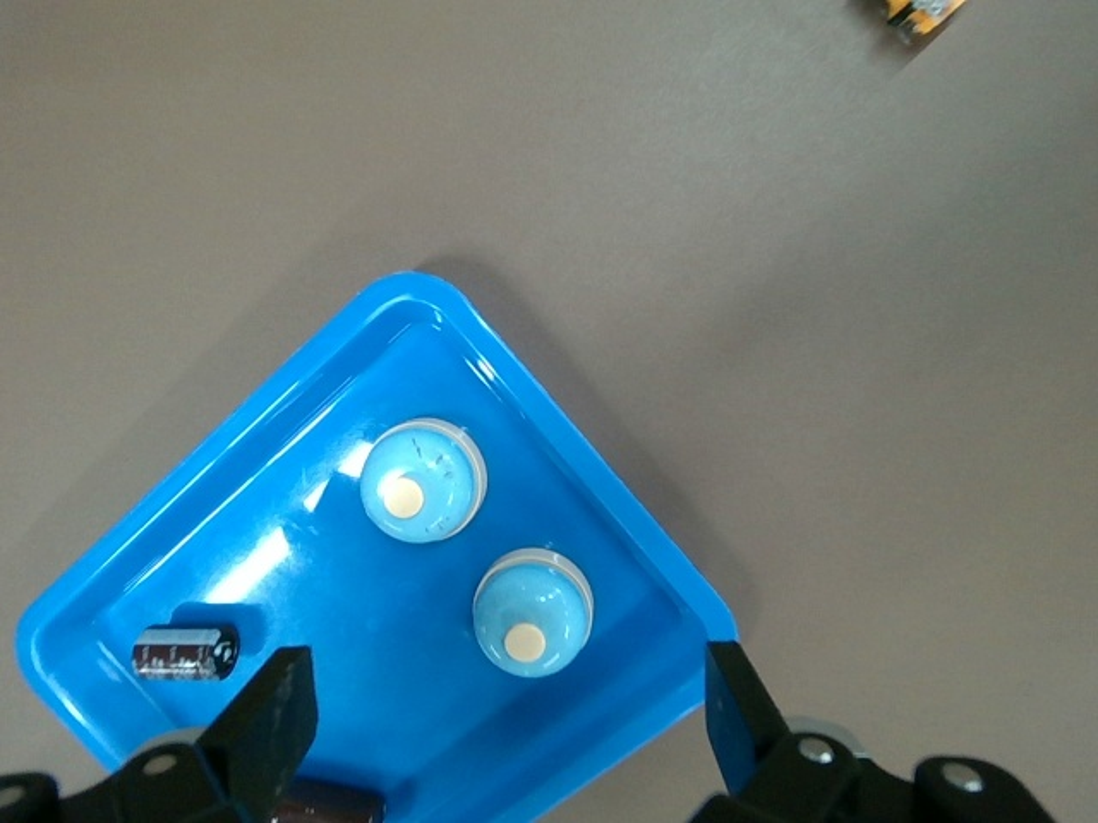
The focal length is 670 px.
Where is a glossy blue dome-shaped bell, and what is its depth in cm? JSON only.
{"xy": [424, 475], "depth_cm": 32.3}
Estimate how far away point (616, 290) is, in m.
0.339
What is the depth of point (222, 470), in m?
0.341
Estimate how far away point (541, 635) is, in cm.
32.6
